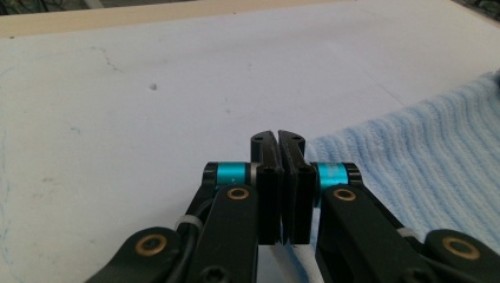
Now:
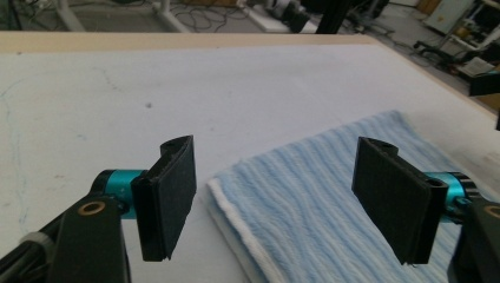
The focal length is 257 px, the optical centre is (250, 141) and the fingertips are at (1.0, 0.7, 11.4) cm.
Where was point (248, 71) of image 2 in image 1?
[270, 38]
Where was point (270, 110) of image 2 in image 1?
[299, 83]
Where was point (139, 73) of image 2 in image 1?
[144, 50]
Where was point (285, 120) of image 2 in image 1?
[319, 95]
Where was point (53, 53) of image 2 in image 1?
[49, 35]
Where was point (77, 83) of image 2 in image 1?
[73, 66]
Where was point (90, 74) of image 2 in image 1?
[88, 55]
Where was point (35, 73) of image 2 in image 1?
[29, 59]
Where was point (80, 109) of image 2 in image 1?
[76, 96]
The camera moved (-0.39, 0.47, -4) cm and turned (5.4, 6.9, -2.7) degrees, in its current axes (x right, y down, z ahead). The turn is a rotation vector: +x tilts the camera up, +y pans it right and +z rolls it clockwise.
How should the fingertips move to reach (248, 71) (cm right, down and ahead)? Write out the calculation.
Same point in image 1: (270, 38)
Lens distortion: small
Corrected for the turn = (270, 38) rotated by (-5.4, -6.9, 2.7) degrees = (243, 66)
Disparity in x = 243 - 248 = -5 px, too small to triangulate
Estimated depth: about 31.2 cm
Right of the camera = (x - centre x) * depth / focal length = (248 - 250) * 31.2 / 257 = -0.2 cm
Down from the camera = (y - centre y) * depth / focal length = (71 - 141) * 31.2 / 257 = -8.5 cm
Offset = (right, down, depth) - fingertips = (-0.2, -8.5, 31.2) - (1.0, 0.7, 11.4) = (-1.2, -9.2, 19.8) cm
Would the fingertips close on that exact spot? no
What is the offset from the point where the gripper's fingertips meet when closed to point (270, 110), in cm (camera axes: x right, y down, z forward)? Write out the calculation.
Same point in image 1: (299, 83)
Lens distortion: small
Corrected for the turn = (299, 83) rotated by (-5.4, -6.9, 2.7) degrees = (269, 110)
Disparity in x = 269 - 270 = -1 px, too small to triangulate
Estimated depth: about 26.7 cm
Right of the camera = (x - centre x) * depth / focal length = (270 - 250) * 26.7 / 257 = 2.1 cm
Down from the camera = (y - centre y) * depth / focal length = (110 - 141) * 26.7 / 257 = -3.2 cm
Offset = (right, down, depth) - fingertips = (2.1, -3.2, 26.7) - (1.0, 0.7, 11.4) = (1.1, -3.9, 15.3) cm
Would the fingertips close on that exact spot? no
